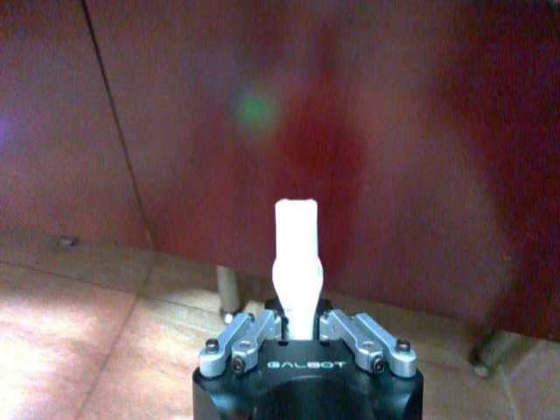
Q1. distance from camera to point column 350, row 283?
A1. roughly 496 millimeters

Q2. distance from camera to point column 445, row 167?
A2. roughly 357 millimeters

Q3. distance from camera to point column 79, row 360?
A3. roughly 621 millimeters

Q4. distance from camera to point column 145, row 369?
A4. roughly 618 millimeters

Q5. distance from camera to point column 514, row 93?
A5. roughly 301 millimeters

Q6. distance from camera to point column 150, row 297?
A6. roughly 718 millimeters

Q7. Is the separation between point column 341, row 260 and the camera under 300 millimeters?
A7. no

